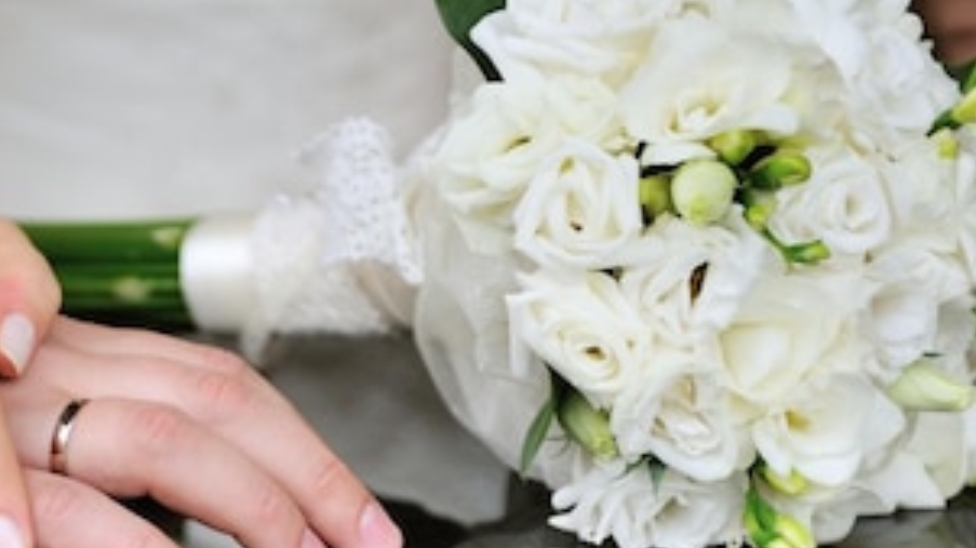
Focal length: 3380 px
Teleop here, how wide is the white satin ribbon wrap seen at [309, 251] so I can set the jaws? -> About 5.3 cm
Camera distance of the white satin ribbon wrap seen at [309, 251]? -> About 109.4 cm
